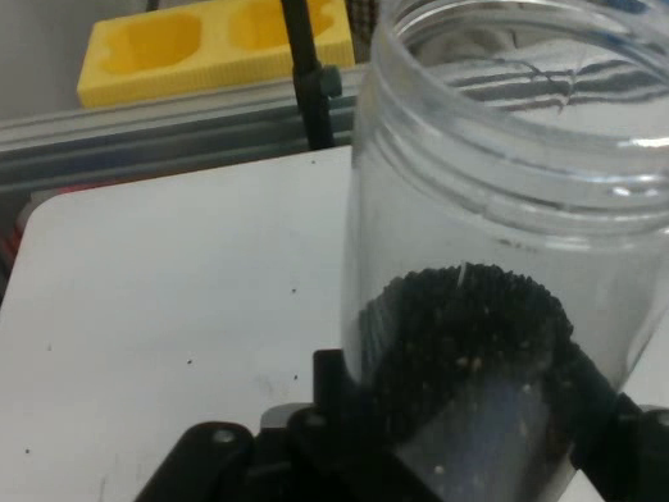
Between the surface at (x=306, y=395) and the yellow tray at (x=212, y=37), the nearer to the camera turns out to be the surface at (x=306, y=395).
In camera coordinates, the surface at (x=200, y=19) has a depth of 0.90 m.
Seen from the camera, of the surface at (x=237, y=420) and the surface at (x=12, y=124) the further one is the surface at (x=12, y=124).
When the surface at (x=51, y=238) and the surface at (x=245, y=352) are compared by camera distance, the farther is the surface at (x=51, y=238).
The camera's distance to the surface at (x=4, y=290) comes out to 0.96 m.
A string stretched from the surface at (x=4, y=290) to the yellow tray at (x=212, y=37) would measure 0.41 m.
